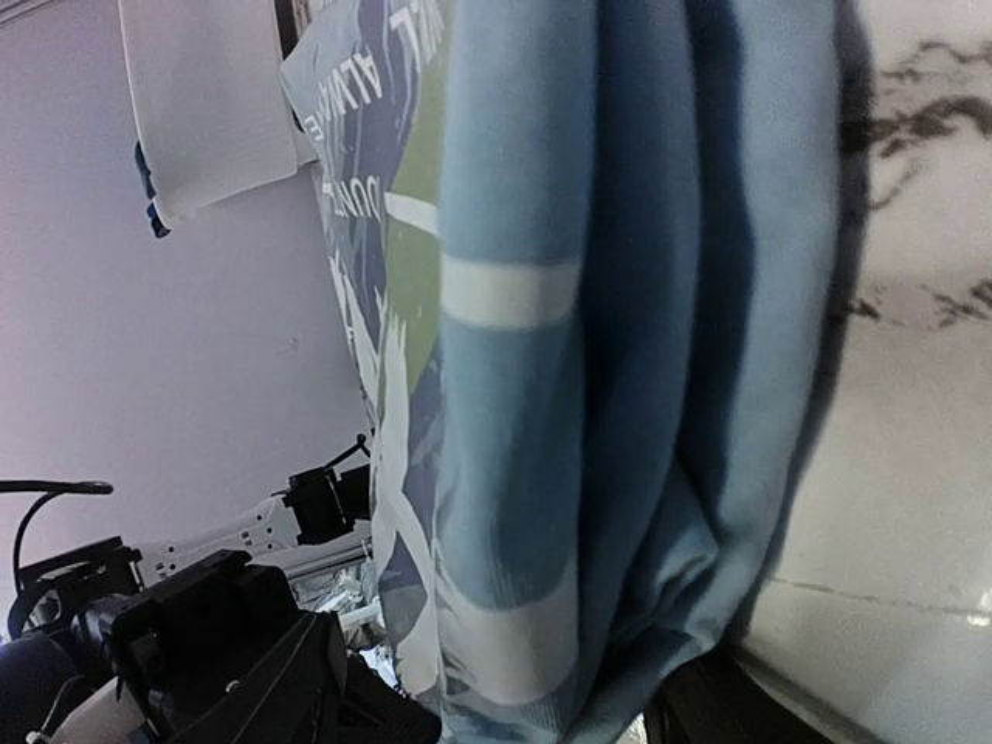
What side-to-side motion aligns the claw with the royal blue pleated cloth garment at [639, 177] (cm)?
right by 1.3 cm
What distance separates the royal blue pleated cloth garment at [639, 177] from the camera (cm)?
4.5 cm
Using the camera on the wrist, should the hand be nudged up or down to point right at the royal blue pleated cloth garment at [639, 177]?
up
